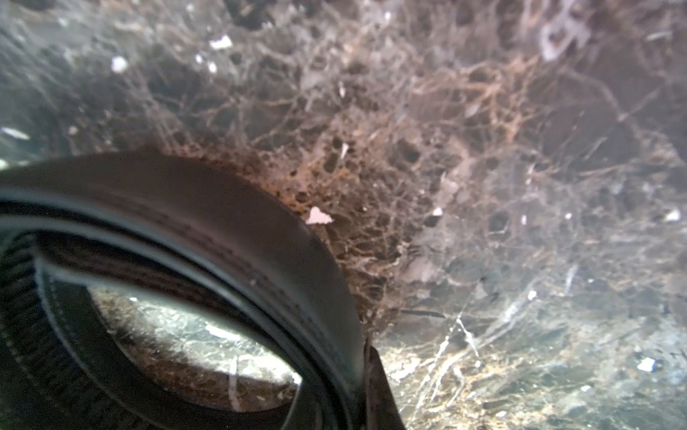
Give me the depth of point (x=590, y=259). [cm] Point (x=590, y=259) appears at a camera distance of 8.3 cm.
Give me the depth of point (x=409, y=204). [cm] Point (x=409, y=204) appears at a camera distance of 7.7 cm.
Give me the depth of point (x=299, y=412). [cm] Point (x=299, y=412) appears at a camera distance of 6.3 cm.
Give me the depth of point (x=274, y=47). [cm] Point (x=274, y=47) appears at a camera distance of 6.1 cm.
